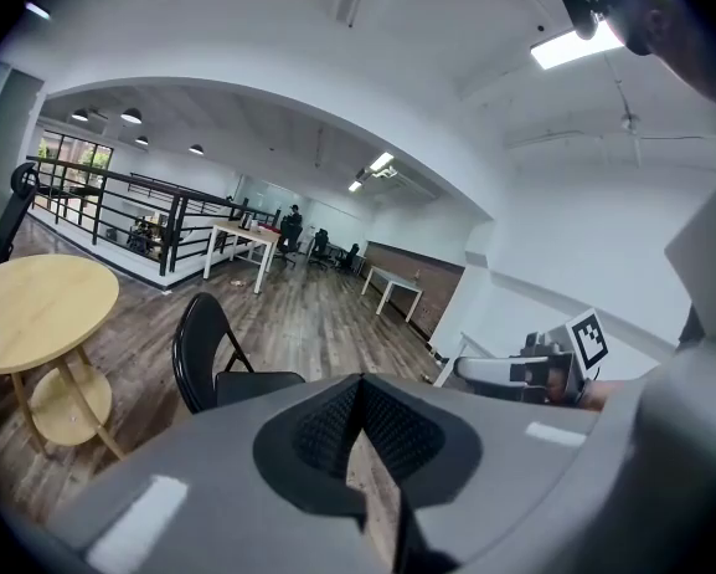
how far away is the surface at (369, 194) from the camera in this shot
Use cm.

Approximately 616 cm.

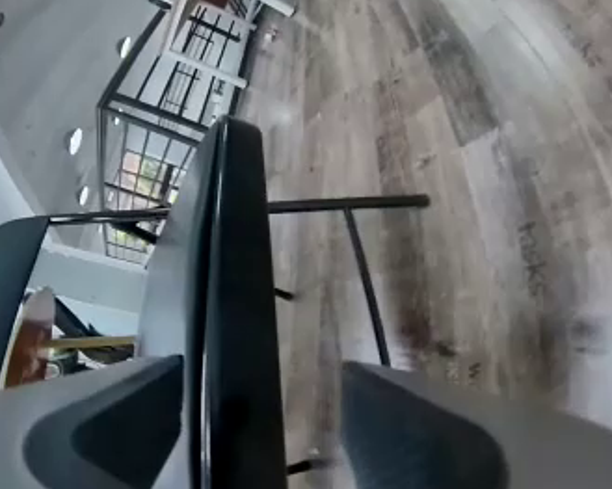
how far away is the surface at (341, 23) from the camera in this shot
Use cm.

Approximately 93 cm.

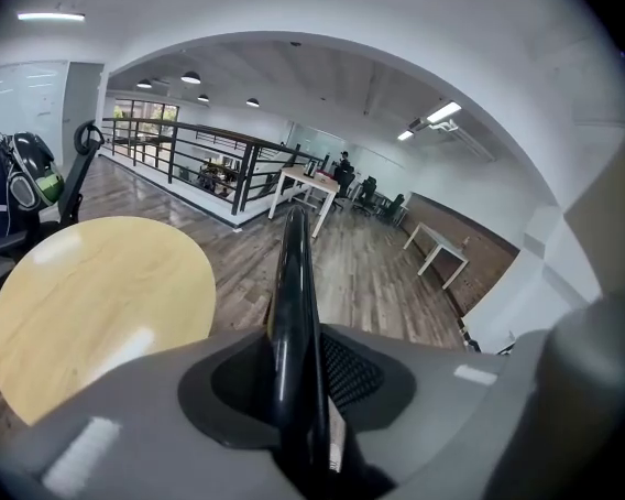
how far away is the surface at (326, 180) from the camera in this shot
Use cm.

Approximately 246 cm.

